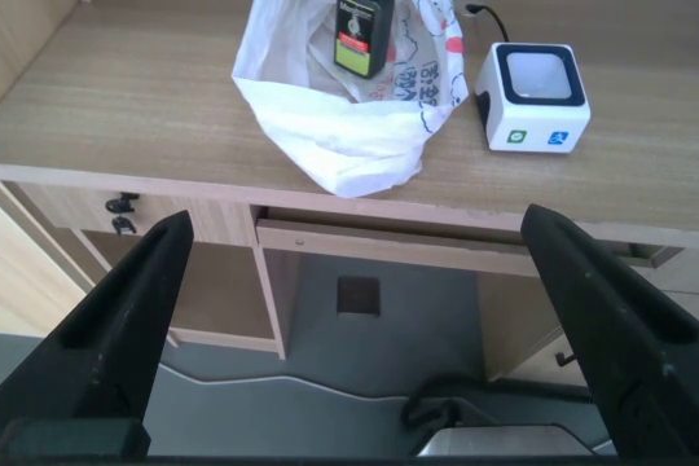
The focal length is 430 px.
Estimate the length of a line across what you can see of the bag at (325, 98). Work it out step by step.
Physical size: about 22.8 cm
Edge pixels: (245, 98), (464, 98)
Size in the image = 464 - 245 = 219 px
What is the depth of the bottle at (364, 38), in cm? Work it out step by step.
Physical size: about 6.5 cm
Edge pixels: (335, 37), (388, 39)
Size in the image = sqrt((388 - 335)^2 + (39 - 37)^2) = 53 px
Depth = focal length * physical size / size in the image = 430 * 6.5 / 53 = 52.7 cm
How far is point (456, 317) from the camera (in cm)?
113.5
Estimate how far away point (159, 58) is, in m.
0.567
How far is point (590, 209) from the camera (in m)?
0.444
